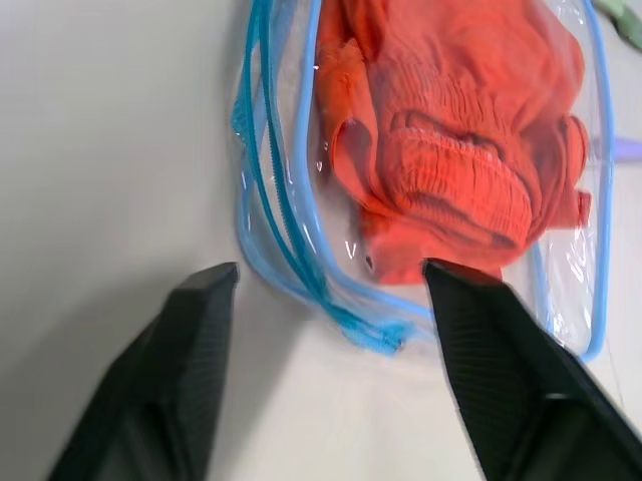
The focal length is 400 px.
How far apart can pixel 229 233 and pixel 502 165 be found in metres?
0.11

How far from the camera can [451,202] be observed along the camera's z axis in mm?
141

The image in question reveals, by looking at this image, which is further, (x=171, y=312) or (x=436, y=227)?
(x=436, y=227)

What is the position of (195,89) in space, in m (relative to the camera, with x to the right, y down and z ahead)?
(-0.044, -0.055, 0.143)

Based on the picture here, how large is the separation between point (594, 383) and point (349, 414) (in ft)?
0.32

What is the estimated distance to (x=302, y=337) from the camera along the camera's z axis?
144 mm

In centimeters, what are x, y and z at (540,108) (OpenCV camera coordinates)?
(9.5, -5.6, 16.6)

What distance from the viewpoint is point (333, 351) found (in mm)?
149

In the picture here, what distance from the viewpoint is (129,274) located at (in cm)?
11.6

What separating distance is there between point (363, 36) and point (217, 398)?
12.9 centimetres

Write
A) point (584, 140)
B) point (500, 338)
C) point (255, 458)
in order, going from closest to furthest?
point (500, 338) < point (255, 458) < point (584, 140)

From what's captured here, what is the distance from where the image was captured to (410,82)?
0.14 meters

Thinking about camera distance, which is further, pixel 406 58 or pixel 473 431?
pixel 406 58

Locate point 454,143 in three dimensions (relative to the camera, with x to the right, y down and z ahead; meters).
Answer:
(0.051, -0.035, 0.144)

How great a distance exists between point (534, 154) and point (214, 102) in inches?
5.17

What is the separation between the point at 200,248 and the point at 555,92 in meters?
0.16

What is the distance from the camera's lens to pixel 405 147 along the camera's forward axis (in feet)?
0.44

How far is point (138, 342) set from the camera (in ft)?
0.23

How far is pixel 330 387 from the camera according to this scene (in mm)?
146

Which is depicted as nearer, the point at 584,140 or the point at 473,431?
the point at 473,431

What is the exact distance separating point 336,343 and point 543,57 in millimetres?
151

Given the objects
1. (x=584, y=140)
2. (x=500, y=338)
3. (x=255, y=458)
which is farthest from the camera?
(x=584, y=140)

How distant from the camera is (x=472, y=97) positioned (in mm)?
152
